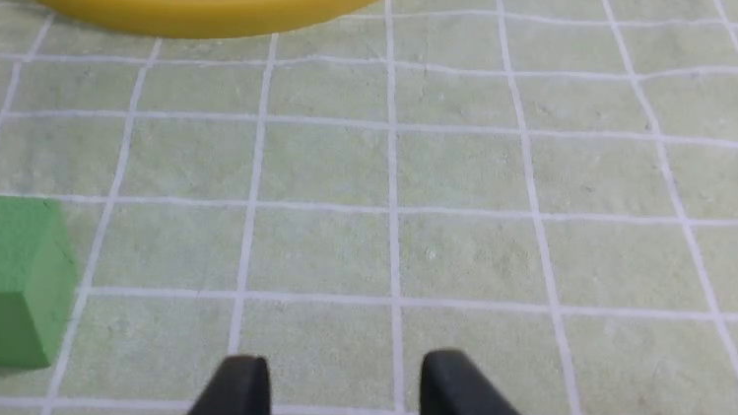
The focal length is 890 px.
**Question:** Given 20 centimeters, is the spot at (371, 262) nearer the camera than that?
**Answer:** No.

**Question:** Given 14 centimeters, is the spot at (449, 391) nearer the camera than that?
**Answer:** Yes.

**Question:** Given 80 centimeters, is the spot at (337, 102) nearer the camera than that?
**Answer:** Yes.

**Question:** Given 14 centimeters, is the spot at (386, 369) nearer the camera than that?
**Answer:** No.

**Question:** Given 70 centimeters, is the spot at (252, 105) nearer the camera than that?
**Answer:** Yes.

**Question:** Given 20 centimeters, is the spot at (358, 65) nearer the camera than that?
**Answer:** No.

